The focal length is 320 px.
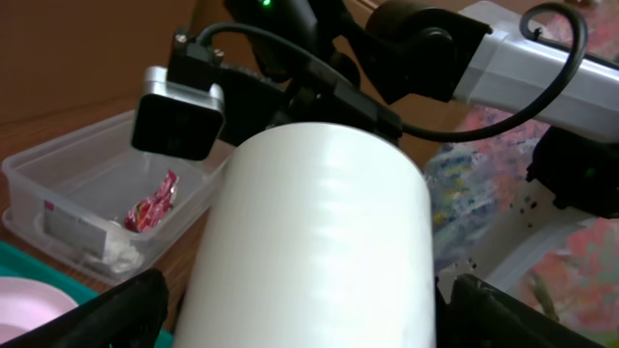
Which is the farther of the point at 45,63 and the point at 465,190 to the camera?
the point at 465,190

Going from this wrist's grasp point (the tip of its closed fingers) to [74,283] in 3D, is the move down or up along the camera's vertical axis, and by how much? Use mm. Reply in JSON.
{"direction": "down", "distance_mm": 94}

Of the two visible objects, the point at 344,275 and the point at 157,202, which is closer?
the point at 344,275

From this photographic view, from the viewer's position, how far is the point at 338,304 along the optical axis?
0.229 ft

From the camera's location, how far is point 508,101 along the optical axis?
0.241m

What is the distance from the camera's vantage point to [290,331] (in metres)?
0.066

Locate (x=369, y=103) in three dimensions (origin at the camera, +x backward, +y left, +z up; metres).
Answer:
(-0.163, -0.031, 0.037)

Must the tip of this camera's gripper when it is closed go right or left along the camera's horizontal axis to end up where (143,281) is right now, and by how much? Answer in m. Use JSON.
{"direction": "left", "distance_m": 0.044}

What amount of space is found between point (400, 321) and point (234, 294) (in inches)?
1.56

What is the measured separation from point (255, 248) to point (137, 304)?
34mm

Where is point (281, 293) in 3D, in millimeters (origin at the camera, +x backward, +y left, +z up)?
(-70, 6, -27)

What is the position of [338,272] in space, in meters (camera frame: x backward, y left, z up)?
(-0.074, -0.006, -0.023)

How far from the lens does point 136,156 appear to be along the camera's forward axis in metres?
0.600

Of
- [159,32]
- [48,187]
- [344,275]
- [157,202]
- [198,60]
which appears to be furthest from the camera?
[159,32]

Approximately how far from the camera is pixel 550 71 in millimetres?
231

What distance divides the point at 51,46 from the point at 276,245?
0.652 metres

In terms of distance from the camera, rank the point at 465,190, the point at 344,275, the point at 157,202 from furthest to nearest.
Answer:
the point at 465,190, the point at 157,202, the point at 344,275

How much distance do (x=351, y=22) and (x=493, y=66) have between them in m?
0.106

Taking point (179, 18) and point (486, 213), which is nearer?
point (179, 18)

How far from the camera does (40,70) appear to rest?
20.54 inches

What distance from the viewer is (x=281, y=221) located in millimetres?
80

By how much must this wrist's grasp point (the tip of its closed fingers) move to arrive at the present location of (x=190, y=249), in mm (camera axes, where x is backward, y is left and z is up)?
(-403, 191, -85)

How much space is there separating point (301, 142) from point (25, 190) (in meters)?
0.403

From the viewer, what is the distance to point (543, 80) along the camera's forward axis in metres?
0.234

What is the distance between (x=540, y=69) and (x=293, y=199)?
24.1 cm

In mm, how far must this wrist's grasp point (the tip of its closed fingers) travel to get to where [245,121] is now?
112

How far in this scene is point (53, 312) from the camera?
0.336 m
